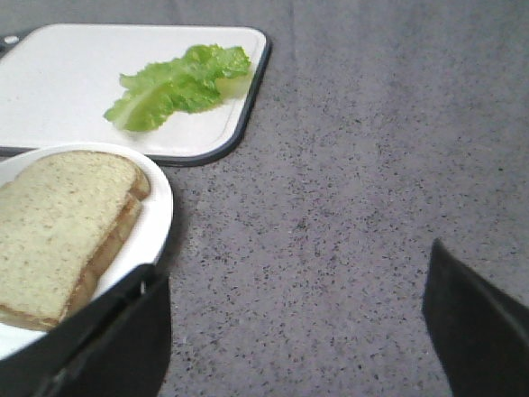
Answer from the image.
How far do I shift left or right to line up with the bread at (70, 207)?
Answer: left 158 mm
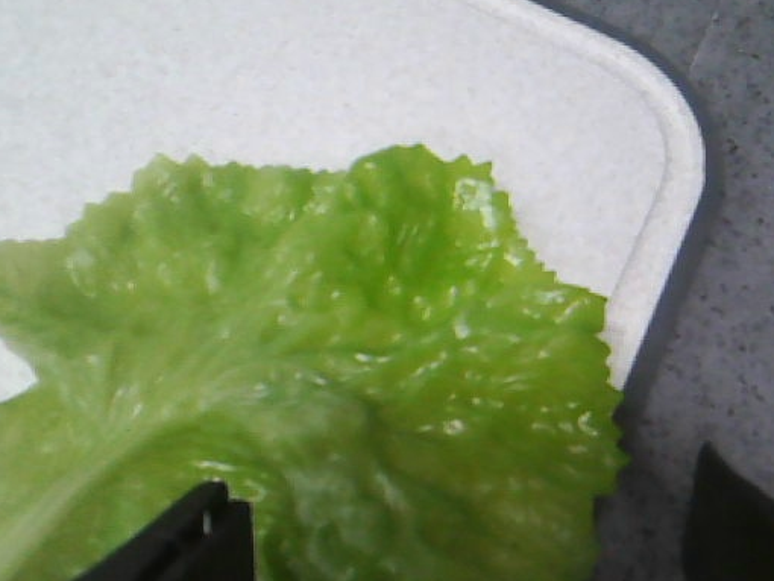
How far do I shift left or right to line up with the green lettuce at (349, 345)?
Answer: left 23 mm
